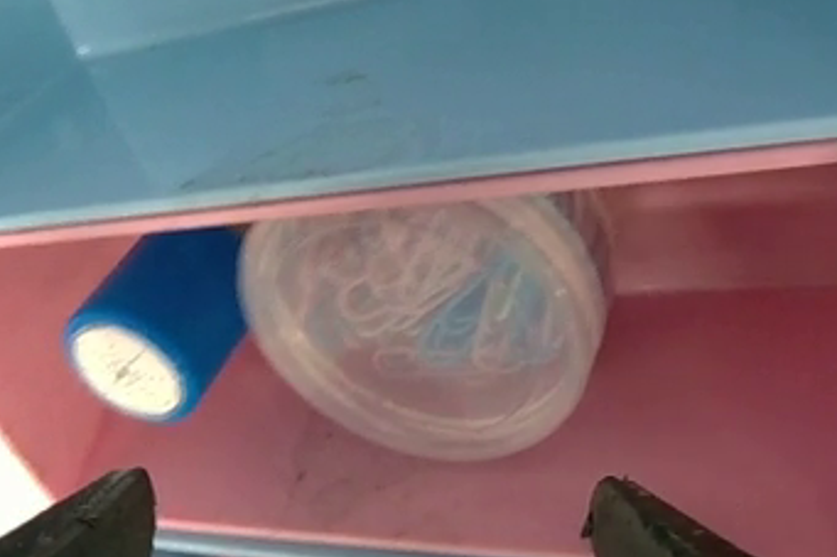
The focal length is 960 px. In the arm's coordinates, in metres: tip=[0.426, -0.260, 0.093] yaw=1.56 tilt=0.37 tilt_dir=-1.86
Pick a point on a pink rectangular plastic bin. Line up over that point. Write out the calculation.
Pink rectangular plastic bin: pixel (757, 391)
Going straight down, the gripper lands at: (429, 375)
Gap right in the picture: about 0.055 m
Gap up in the picture: about -0.003 m
Picture right, in the arm's axes = (cos(yaw), sin(yaw)) = (cos(1.56), sin(1.56)) = (0.011, 1.000)
Picture up, in the arm's axes = (-sin(yaw), cos(yaw)) = (-1.000, 0.011)
Move = gap right * picture right + gap up * picture up = 0.055 * (0.011, 1.000) + (-0.003) * (-1.000, 0.011) = (0.004, 0.055) m
Goal = tip + move = (0.426, -0.260) + (0.004, 0.055) = (0.430, -0.205) m
Distance to move = sqrt(0.004^2 + 0.055^2) = 0.055 m
Lined up already (within 0.02 m)? 0.055 >= 0.02, so no
